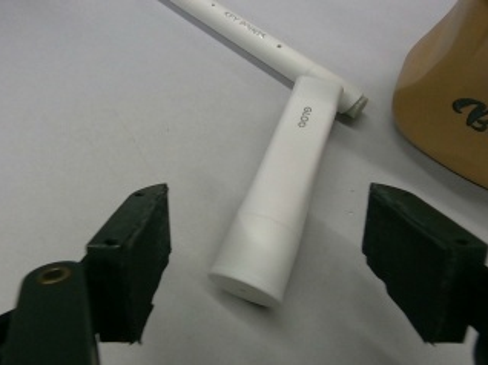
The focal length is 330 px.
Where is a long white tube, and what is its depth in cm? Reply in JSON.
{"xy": [227, 23], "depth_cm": 16.9}
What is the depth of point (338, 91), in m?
0.132
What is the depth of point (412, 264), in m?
0.074
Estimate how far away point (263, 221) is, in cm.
10.4
